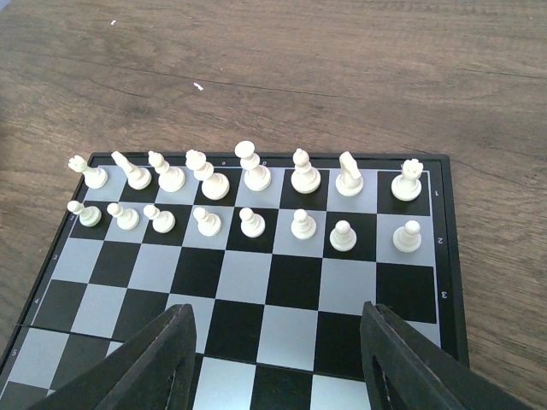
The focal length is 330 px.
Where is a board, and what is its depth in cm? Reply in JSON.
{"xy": [276, 299], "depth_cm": 19.8}
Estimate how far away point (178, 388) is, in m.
0.09
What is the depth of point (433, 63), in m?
0.28
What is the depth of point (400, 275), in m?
0.19
